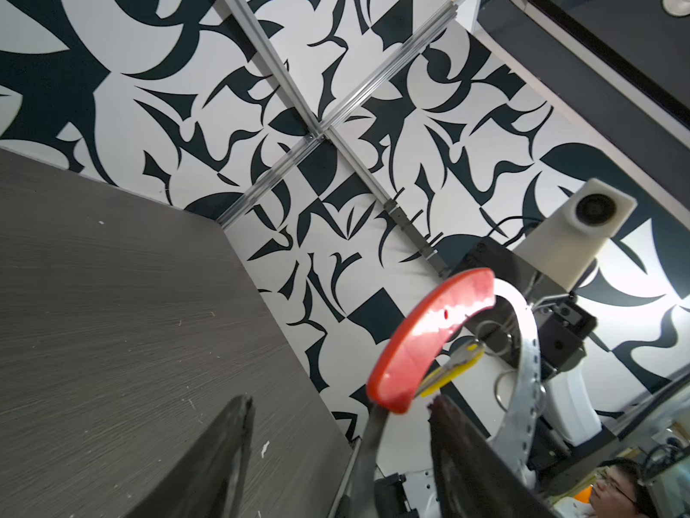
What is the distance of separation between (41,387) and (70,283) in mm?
141

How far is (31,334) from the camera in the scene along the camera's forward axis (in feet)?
1.017

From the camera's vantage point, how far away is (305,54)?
0.665 meters

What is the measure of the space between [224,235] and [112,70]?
48.0 cm

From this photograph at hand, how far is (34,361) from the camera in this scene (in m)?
0.299

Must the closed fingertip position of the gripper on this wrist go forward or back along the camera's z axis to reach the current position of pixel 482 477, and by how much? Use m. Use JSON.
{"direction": "back", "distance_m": 0.034}

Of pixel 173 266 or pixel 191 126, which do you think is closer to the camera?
pixel 173 266

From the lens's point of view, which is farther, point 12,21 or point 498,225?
point 498,225

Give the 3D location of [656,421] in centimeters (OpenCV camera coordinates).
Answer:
(65.3, 31.9, 63.7)

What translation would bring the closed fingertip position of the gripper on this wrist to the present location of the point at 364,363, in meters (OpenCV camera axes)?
(0.058, 0.223, 0.723)

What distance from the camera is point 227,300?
0.674 metres

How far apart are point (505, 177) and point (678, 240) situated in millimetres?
390

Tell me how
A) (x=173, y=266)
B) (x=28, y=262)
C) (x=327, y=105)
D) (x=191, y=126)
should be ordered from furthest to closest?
1. (x=327, y=105)
2. (x=191, y=126)
3. (x=173, y=266)
4. (x=28, y=262)

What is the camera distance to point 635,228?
706 millimetres

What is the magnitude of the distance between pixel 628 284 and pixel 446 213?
434 mm

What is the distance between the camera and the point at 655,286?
0.687m

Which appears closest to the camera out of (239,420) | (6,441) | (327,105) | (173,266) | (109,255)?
(239,420)

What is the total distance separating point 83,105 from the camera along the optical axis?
469 millimetres

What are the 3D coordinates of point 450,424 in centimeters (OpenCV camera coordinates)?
(2.6, 3.9, 7.5)

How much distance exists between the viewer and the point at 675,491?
1.888 ft

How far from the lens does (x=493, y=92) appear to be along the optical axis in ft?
2.655

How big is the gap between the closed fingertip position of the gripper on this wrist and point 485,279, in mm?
74

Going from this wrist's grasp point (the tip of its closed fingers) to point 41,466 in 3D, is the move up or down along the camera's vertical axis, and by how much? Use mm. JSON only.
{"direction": "down", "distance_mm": 126}

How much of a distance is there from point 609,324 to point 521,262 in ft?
2.295

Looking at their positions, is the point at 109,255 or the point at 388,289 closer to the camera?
the point at 109,255

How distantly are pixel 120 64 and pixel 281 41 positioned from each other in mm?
310

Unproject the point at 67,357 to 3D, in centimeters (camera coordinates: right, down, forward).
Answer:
(-31.8, 10.5, 32.7)
